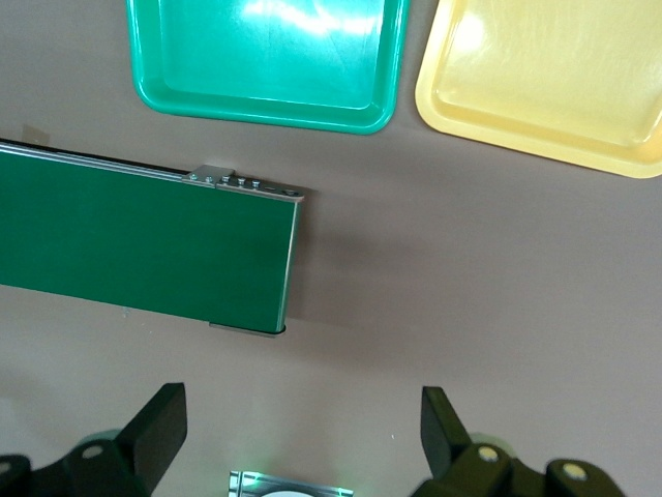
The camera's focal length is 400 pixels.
Someone wants to drag the green tray near x=313, y=64 to the yellow tray near x=548, y=78. Do they drag it right or left in the picture?
1) right 2) left
1

Down or up in the image: which way moves the gripper toward the green tray near x=313, y=64?
1) up 2) down
1

Does a forward move of 10 centimeters leave the gripper's fingertips short of the yellow tray near x=548, y=78?
1) Yes 2) No
1

